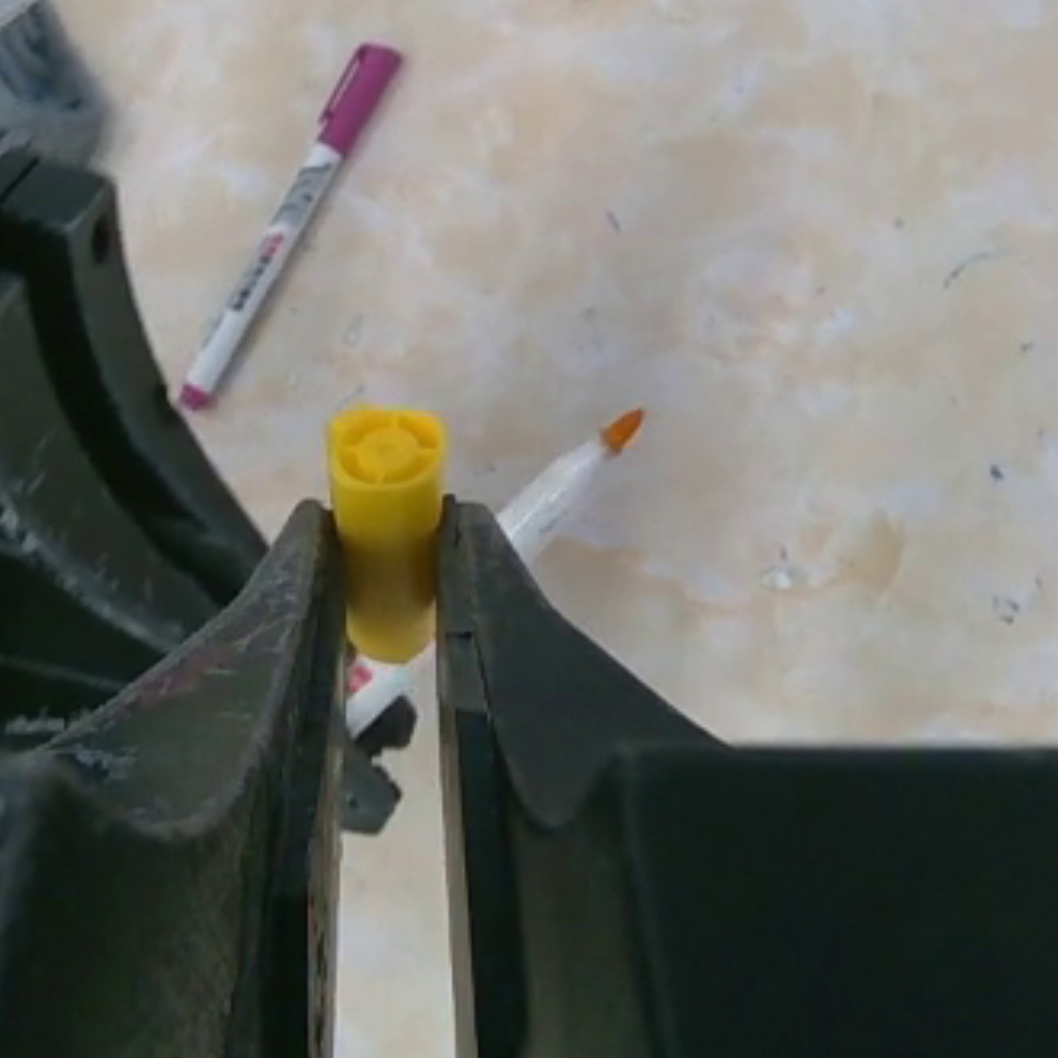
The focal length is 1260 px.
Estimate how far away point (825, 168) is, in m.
0.371
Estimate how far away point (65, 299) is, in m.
0.190
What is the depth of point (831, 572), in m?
0.336
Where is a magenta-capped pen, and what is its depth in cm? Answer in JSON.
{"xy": [367, 72], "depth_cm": 42.9}
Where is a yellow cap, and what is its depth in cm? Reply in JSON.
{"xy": [383, 447], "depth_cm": 12.7}
